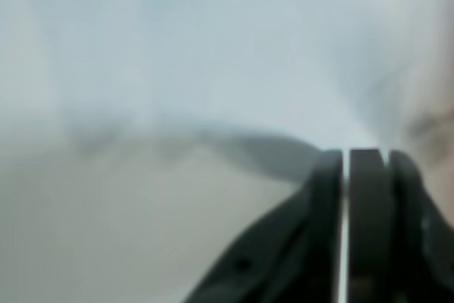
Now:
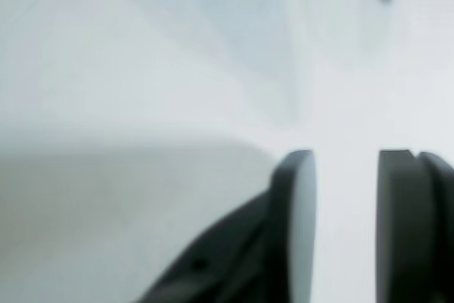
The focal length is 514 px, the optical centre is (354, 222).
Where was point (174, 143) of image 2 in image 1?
hidden
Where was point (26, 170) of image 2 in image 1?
out of view
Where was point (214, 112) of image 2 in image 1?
hidden
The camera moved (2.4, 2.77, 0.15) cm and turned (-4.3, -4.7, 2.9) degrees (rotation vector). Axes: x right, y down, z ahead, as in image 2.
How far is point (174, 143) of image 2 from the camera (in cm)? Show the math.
Match in image 1: hidden, so can't triangulate
Estimated depth ≈ 11.6 cm
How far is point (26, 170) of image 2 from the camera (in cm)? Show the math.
Match in image 1: out of view, so can't triangulate
Estimated depth ≈ 10.8 cm
